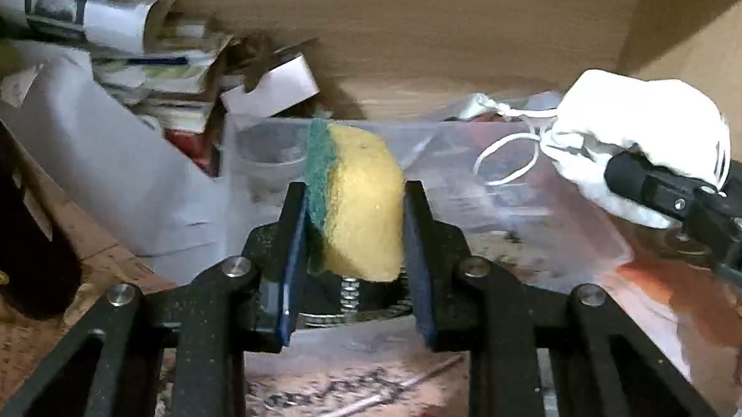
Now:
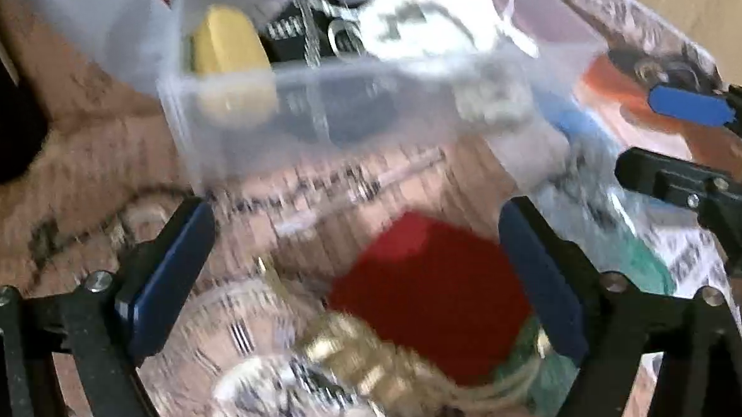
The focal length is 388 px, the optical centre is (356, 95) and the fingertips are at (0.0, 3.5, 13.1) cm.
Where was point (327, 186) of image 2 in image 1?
[354, 388]
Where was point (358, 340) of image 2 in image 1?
out of view
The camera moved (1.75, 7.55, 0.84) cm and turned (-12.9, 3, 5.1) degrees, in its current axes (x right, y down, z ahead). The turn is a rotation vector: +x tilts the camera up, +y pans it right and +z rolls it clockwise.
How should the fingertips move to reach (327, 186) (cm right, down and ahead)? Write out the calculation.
Match in image 1: (354, 388)
Lens distortion: too large to triangulate
Estimated depth ≈ 20.0 cm
Right of the camera ≈ -1.6 cm
Down from the camera ≈ 4.8 cm
From the fingertips = (right, down, depth) - fingertips = (-1.6, 4.8, 20.0) - (0.0, 3.5, 13.1) = (-1.6, 1.3, 6.9) cm
Between the fingers? no
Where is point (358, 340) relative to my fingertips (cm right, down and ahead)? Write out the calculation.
Match in image 1: out of view, so can't triangulate
Estimated depth ≈ 12.0 cm
Right of the camera ≈ 0.1 cm
Down from the camera ≈ 8.9 cm
From the fingertips = (right, down, depth) - fingertips = (0.1, 8.9, 12.0) - (0.0, 3.5, 13.1) = (0.1, 5.4, -1.1) cm
Between the fingers? no
